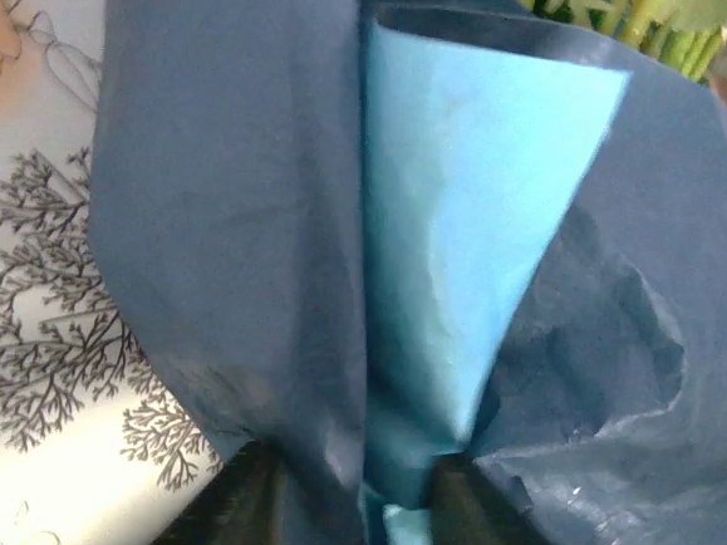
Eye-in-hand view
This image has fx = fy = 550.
- For this image, determine the depth of the spot at [266, 249]. Give it in millimetres.
- Approx. 96 millimetres
- please estimate depth for the spot at [303, 286]
Give it in millimetres.
- Approx. 95 millimetres
- How far away from the viewer does the spot at [393, 334] sit (millimetres)?
- Approx. 96 millimetres
- What's the camera depth reading for the spot at [13, 20] (millimetres)?
- Approx. 81 millimetres
- What is the depth value of the spot at [475, 428] (millimetres)?
- Approx. 101 millimetres
- Estimate the distance from the camera to the spot at [0, 92]. Give it in millimetres.
- Approx. 81 millimetres
- How much distance separates the camera from the spot at [230, 382] (millimetres)?
- Approx. 97 millimetres
